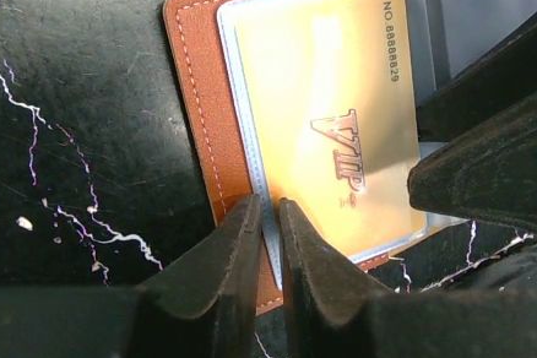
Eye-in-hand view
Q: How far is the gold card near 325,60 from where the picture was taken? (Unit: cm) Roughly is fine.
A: 14 cm
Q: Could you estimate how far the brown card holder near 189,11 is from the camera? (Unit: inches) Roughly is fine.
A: 5 in
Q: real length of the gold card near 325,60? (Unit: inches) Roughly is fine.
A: 3 in
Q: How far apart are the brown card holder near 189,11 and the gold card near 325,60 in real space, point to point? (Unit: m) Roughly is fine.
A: 0.04 m
